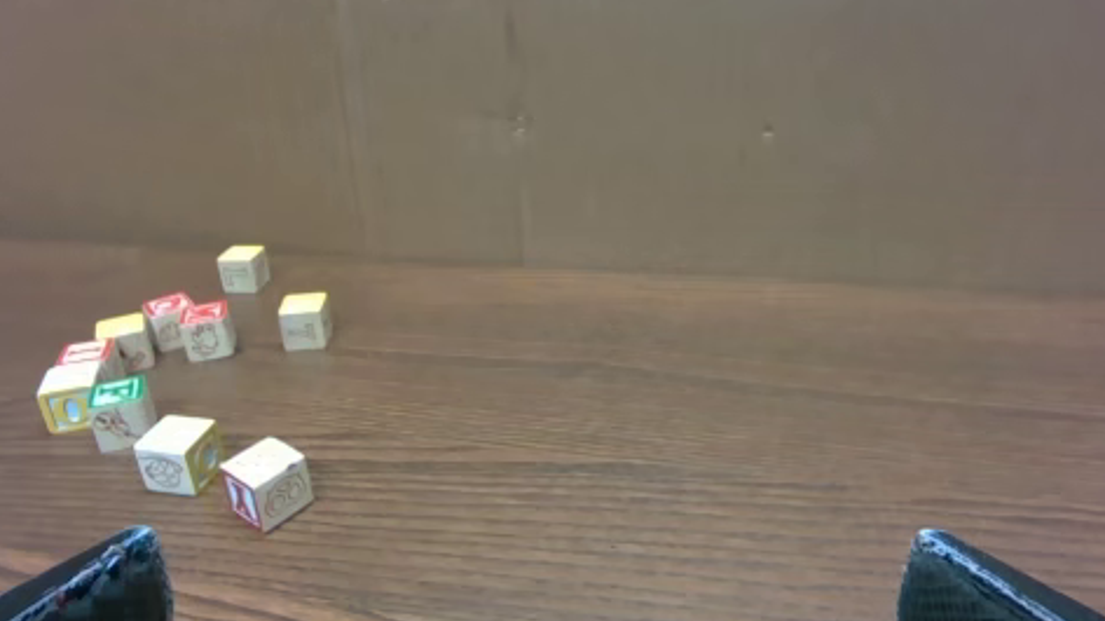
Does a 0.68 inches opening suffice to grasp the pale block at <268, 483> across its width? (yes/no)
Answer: no
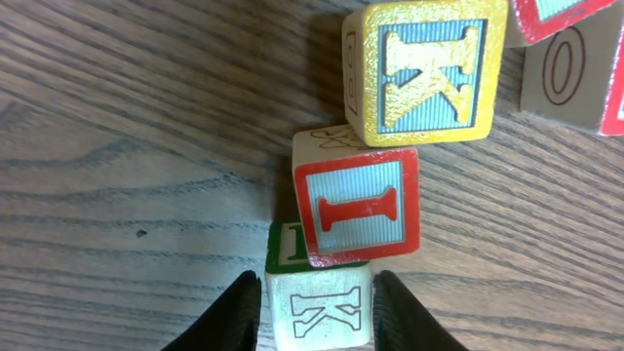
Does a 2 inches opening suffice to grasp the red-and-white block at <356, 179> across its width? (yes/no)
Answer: yes
